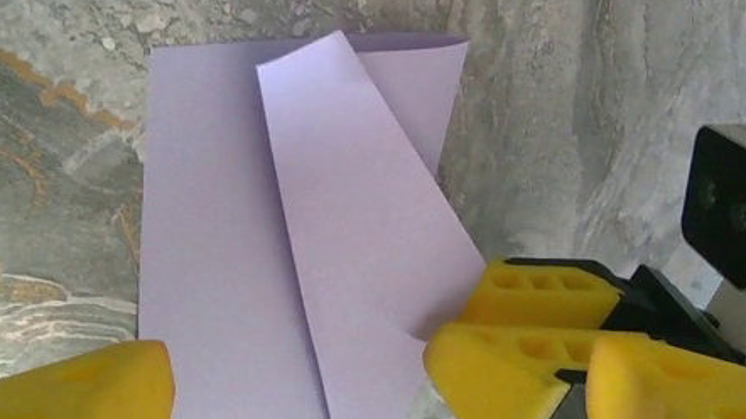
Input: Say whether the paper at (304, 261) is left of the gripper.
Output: yes
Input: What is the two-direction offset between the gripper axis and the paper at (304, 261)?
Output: 1.9cm left / 3.5cm down
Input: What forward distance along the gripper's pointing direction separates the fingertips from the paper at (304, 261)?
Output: 7.2cm
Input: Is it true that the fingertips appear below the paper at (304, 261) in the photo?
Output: yes
